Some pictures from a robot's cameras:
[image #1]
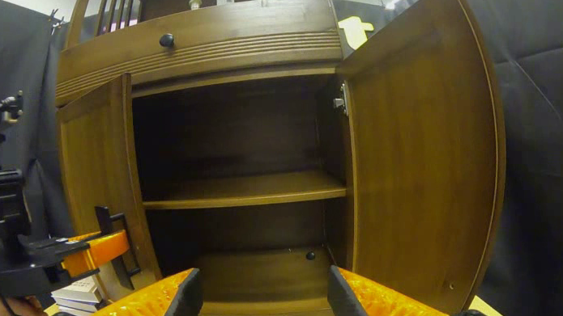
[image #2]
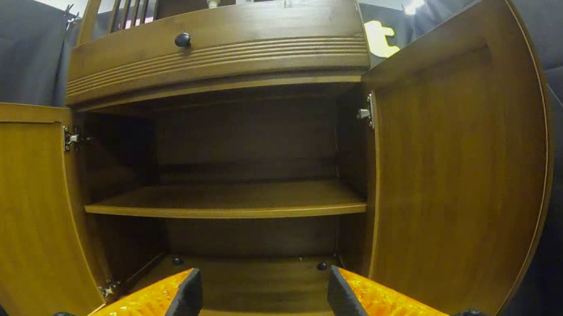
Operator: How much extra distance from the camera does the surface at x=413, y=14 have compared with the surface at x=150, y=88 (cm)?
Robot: 73.9cm
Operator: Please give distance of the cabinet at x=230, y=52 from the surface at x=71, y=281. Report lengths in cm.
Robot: 59.6cm
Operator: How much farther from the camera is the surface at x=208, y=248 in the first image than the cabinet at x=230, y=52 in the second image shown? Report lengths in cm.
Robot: 45.5cm
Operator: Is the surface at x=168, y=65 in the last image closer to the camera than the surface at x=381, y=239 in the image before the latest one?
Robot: No
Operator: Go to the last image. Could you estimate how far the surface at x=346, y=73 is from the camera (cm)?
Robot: 37.5cm
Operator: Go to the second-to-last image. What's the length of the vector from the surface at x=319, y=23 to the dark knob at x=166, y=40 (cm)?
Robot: 26.5cm
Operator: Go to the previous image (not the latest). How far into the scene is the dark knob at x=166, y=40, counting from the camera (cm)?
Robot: 37.0cm
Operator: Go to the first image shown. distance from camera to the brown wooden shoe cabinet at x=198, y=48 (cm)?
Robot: 39.1cm
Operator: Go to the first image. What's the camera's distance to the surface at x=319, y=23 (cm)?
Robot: 39.1cm
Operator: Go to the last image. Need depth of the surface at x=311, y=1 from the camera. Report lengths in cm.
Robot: 36.5cm
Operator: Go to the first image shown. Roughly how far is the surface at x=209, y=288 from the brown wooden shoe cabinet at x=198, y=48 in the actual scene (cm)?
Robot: 66.1cm
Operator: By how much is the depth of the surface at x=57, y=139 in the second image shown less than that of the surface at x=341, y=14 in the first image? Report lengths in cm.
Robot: 82.2cm
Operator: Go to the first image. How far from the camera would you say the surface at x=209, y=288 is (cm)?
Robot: 60.8cm
